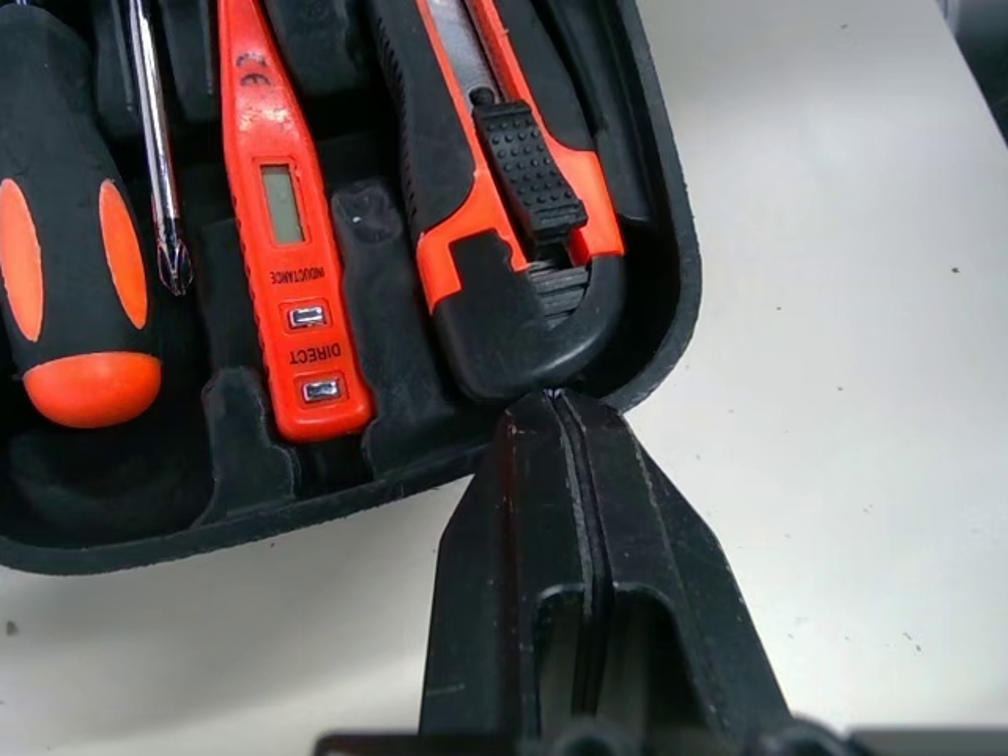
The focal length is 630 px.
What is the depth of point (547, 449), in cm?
7.9
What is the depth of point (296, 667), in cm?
11.3
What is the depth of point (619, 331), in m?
0.111
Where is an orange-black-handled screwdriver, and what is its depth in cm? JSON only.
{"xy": [74, 292], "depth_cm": 10.6}
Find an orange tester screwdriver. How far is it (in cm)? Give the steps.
Pixel: (320, 394)
Endpoints: (240, 227), (326, 208)
Apparent span = √((326 - 240)² + (227 - 208)²) = 88 px
Physical span ≈ 1.6 cm
Distance = focal length × physical span / apparent span = 630 × 1.6 / 88 = 11.5 cm
